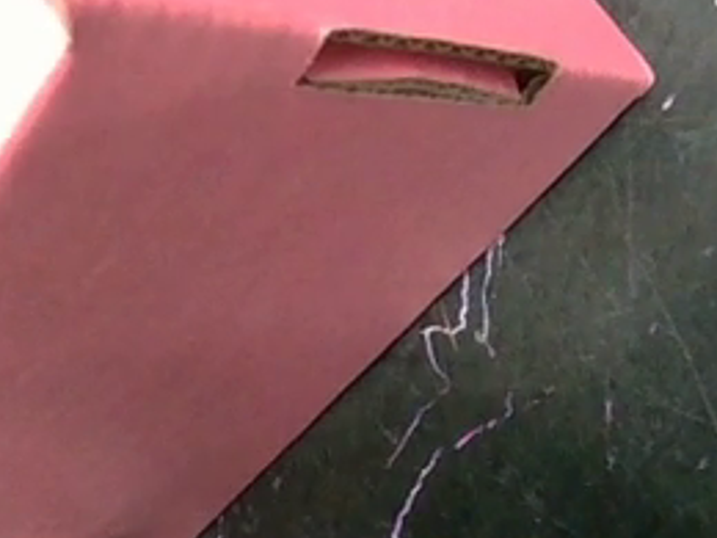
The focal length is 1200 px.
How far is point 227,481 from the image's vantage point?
0.149 metres

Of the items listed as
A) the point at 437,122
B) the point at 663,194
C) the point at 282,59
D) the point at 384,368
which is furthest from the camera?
the point at 384,368

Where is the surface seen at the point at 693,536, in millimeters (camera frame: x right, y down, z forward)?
(34, 28, 124)

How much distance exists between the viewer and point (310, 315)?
118 mm

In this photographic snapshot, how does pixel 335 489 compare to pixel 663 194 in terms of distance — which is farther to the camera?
pixel 335 489

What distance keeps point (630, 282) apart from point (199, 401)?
0.046m

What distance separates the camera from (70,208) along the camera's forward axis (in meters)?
0.077

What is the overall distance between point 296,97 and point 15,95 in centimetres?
2.2

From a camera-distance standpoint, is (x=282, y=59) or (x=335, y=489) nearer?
(x=282, y=59)

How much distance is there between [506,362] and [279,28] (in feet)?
0.225

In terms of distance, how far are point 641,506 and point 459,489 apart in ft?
0.073

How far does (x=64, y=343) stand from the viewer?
0.298 feet

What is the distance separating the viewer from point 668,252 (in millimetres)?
126

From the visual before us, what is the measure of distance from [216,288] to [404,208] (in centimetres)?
2.0

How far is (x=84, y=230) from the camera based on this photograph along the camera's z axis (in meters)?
0.080

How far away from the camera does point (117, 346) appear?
9.7 centimetres

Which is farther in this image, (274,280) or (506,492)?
(506,492)

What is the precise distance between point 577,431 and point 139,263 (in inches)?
2.44

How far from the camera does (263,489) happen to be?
159 millimetres

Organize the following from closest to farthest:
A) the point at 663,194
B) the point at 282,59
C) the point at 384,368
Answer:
the point at 282,59 < the point at 663,194 < the point at 384,368

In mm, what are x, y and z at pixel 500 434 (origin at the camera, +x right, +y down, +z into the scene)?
(16, 19, 137)

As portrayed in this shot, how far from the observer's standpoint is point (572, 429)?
0.132m

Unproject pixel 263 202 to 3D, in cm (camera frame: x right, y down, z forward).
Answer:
(-0.7, -0.5, 9.2)
